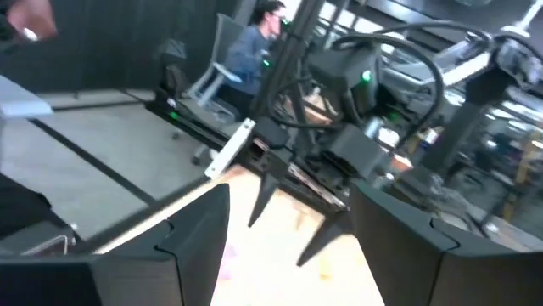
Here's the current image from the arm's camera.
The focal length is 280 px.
[INFO] front-most of the point at [463, 172], the point at [443, 121]: The point at [443, 121].
[INFO] 3D dist the point at [16, 249] to the point at [220, 110]: 200.8 centimetres.
[INFO] the point at [439, 85] camera range: 33.7 centimetres.
[INFO] the point at [491, 138] distance from lens: 336.0 centimetres.
[INFO] closest between the point at [220, 110] and the point at [16, 249]: The point at [16, 249].
[INFO] the point at [427, 80] distance from viewpoint: 33.9 centimetres.
